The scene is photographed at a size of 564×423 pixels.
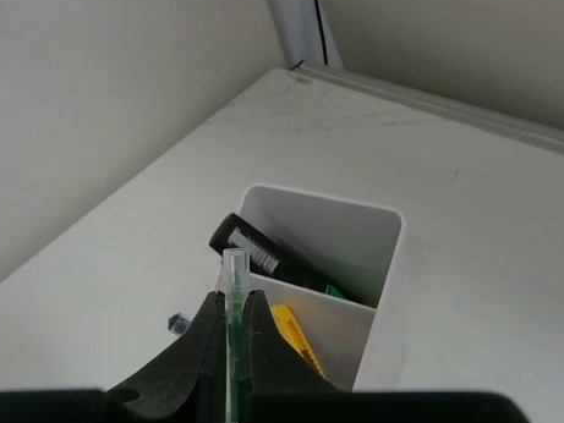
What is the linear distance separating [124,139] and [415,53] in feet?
1.14

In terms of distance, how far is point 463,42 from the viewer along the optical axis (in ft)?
1.66

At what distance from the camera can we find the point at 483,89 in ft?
1.72

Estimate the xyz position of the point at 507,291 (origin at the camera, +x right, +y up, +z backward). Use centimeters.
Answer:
(16.2, -5.8, -35.3)

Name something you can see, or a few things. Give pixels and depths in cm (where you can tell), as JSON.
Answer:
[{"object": "thin green-and-white pen", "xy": [233, 290], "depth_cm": 14.2}, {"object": "black highlighter", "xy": [257, 248], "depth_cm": 27.4}, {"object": "box", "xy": [374, 223], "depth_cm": 26.1}, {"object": "yellow pen", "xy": [293, 331]}]

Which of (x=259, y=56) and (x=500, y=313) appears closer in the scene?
(x=500, y=313)

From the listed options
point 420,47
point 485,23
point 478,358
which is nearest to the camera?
point 478,358

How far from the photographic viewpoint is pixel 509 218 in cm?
39.7

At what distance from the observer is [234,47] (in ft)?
1.99

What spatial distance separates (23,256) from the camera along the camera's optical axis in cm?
50.2

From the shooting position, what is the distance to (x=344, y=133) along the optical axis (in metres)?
0.52

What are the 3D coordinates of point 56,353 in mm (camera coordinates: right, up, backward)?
(-194, -123, -400)

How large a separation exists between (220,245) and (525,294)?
226mm

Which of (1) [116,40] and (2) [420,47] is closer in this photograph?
(1) [116,40]

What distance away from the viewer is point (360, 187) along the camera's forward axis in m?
0.46

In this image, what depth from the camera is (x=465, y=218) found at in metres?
0.41

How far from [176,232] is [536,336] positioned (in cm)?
31.5

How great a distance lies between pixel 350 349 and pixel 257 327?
176 millimetres
